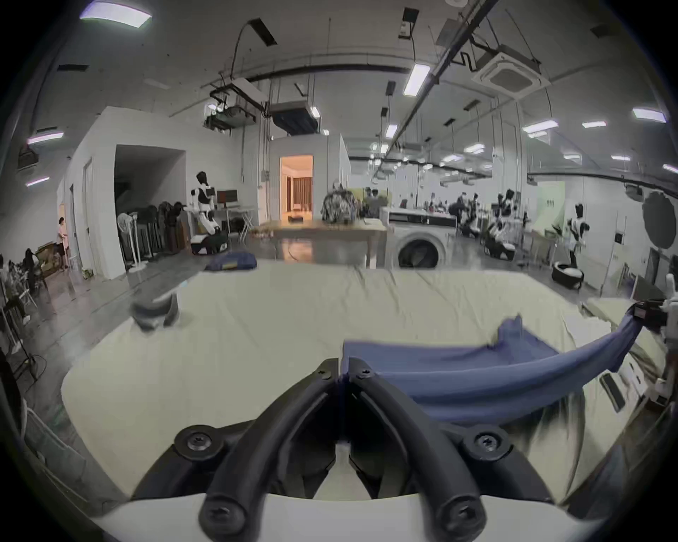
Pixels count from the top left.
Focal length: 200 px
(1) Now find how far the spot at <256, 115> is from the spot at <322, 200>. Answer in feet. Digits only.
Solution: 11.5
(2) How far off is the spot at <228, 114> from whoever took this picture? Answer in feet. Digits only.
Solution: 12.0
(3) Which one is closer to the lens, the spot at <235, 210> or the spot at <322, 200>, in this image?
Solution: spot at <235, 210>
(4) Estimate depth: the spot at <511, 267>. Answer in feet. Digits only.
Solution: 9.9
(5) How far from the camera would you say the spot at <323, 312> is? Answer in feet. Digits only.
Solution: 2.0
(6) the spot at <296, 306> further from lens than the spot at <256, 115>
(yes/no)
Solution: No
